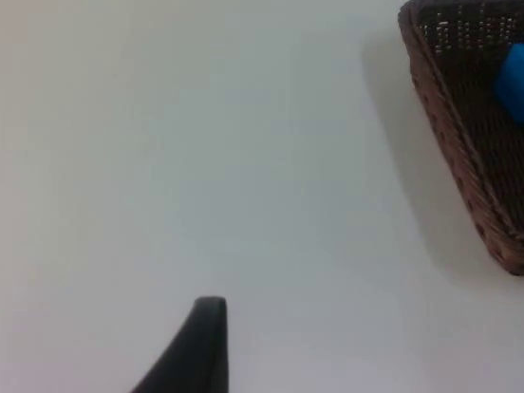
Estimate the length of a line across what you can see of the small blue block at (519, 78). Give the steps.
True span ≈ 6.8 cm
Edge pixels: (519, 44), (519, 121)
Span in the image = 121 - 44 = 77 px
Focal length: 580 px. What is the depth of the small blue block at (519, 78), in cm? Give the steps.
Depth = focal length * true span / span in the image = 580 * 6.8 / 77 = 51.2 cm
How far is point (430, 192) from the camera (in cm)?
49.4
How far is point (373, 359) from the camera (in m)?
0.404
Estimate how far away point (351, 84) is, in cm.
58.1
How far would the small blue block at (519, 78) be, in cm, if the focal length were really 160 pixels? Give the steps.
Depth = focal length * true span / span in the image = 160 * 6.8 / 77 = 14.1 cm
